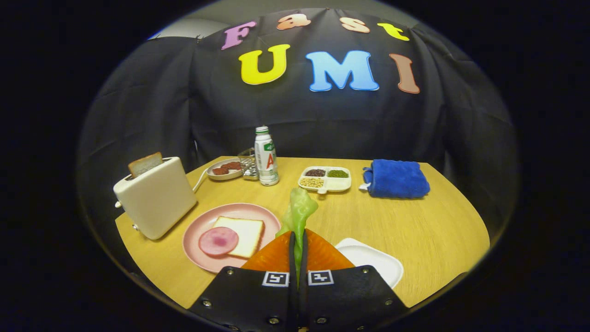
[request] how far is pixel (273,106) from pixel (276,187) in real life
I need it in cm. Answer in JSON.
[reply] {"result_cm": 52.0}
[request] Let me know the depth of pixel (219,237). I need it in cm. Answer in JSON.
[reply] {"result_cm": 22.8}
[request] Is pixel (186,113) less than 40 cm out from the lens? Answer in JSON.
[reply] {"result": false}
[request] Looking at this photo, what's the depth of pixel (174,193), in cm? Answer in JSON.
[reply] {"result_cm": 28.5}
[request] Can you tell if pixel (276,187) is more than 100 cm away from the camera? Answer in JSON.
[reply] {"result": false}
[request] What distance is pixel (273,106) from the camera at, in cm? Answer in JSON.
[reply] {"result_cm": 71.7}
